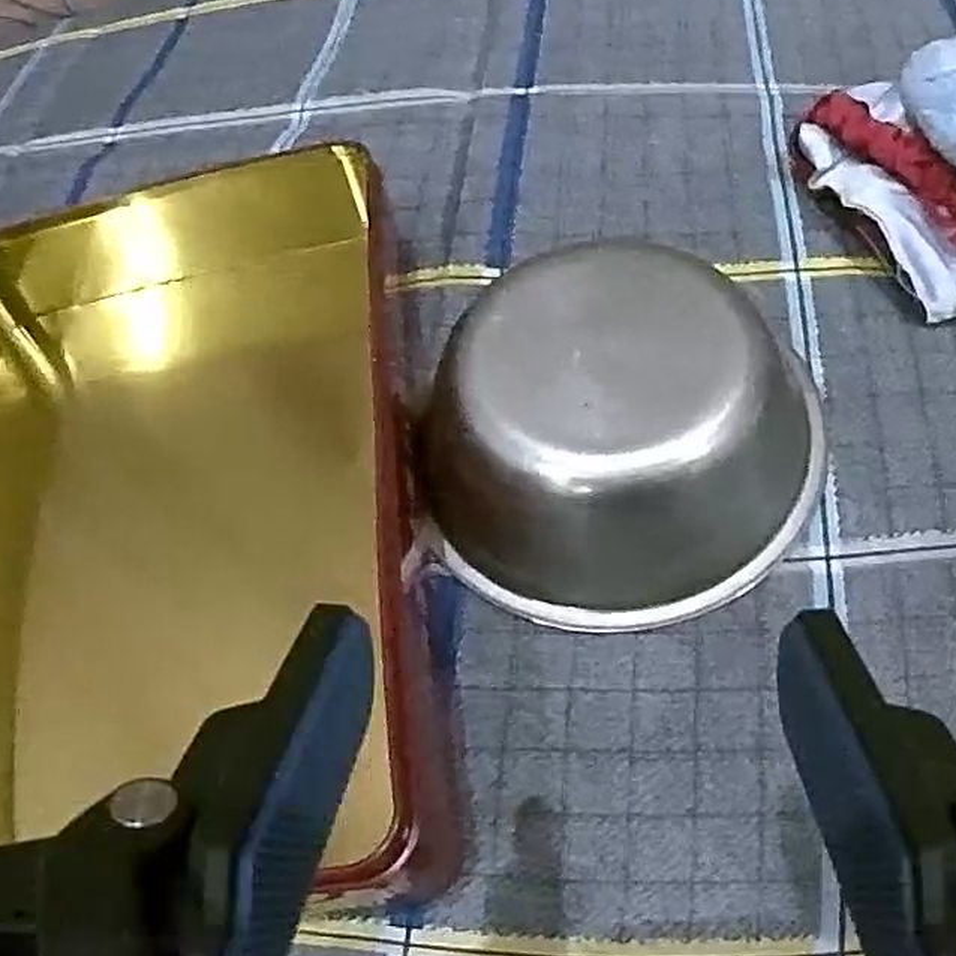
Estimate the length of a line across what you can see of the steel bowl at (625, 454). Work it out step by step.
Actual size ≈ 10.9 cm
Edges: (582, 246), (657, 624)
Size in pixels = √((657 − 582)² + (624 − 246)²) = 385 px
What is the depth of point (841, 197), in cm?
31.2
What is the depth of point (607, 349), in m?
0.24
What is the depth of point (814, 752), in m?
0.10
